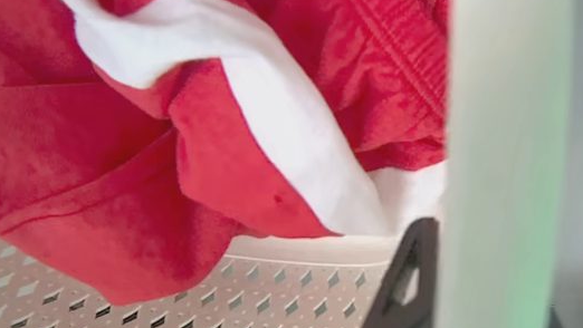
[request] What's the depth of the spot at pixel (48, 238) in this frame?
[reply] About 0.215 m
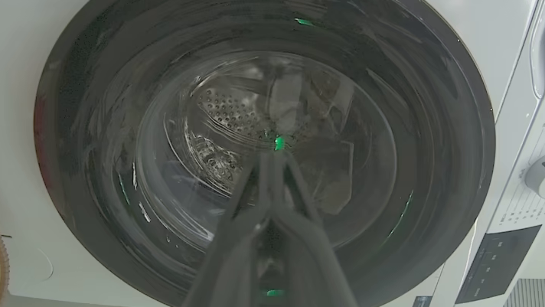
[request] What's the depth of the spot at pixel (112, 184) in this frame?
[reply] About 0.450 m
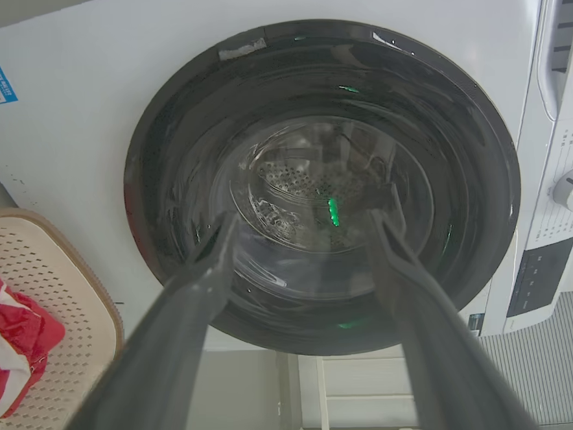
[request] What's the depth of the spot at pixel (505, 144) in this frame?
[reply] About 0.340 m
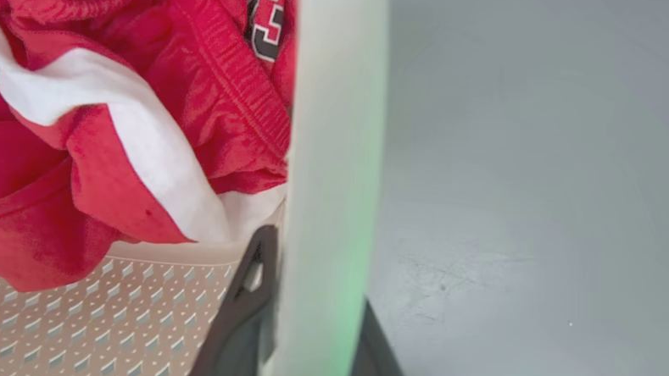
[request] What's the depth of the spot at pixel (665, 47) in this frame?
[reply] About 0.271 m
